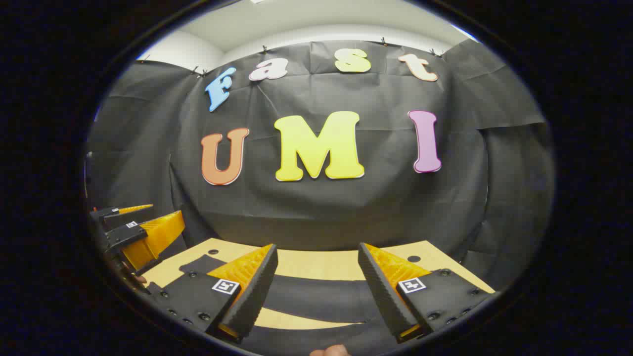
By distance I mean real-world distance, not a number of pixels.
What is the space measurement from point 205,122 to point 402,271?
2.599ft

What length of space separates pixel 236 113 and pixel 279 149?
24.2cm

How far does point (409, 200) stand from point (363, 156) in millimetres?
239

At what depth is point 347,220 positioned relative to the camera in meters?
0.514

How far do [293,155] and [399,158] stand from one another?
352 mm

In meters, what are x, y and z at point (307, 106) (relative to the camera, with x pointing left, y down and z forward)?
(0.034, -0.300, 0.493)

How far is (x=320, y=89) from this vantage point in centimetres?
47.2

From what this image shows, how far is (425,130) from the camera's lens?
0.435 metres

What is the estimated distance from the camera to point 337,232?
0.525 metres

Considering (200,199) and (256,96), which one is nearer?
(256,96)

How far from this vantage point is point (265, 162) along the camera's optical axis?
0.530 meters

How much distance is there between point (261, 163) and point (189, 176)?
409 mm

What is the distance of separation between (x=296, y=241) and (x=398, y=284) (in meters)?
0.535

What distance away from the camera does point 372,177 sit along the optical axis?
48.5 cm

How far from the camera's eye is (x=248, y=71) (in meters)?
0.441

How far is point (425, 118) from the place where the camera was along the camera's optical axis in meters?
0.423

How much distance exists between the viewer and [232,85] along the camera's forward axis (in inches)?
18.16

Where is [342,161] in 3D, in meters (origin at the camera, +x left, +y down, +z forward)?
(-0.080, -0.074, 0.494)

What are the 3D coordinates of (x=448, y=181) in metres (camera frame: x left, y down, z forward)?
(-0.504, -0.001, 0.454)
